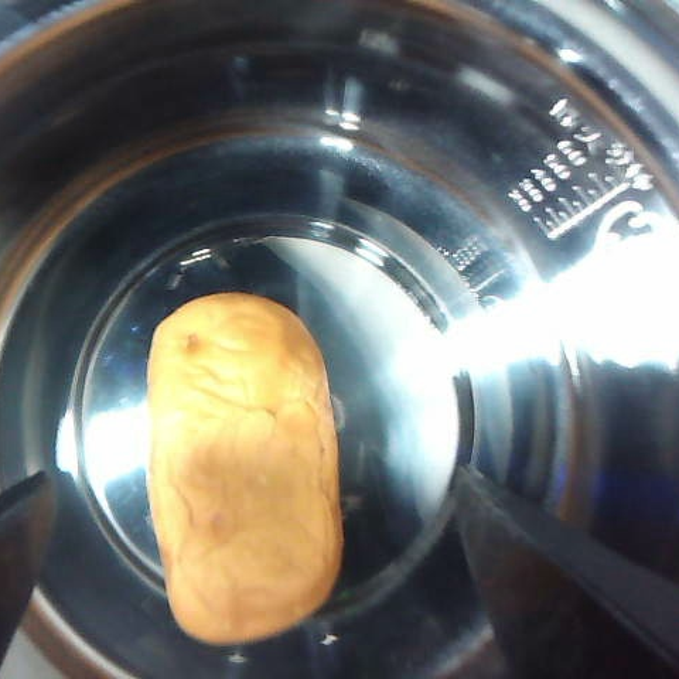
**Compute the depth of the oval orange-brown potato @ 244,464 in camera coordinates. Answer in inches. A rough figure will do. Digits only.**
6

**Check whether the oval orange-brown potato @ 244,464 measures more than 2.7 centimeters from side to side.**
yes

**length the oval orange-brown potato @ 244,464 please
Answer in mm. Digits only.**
85

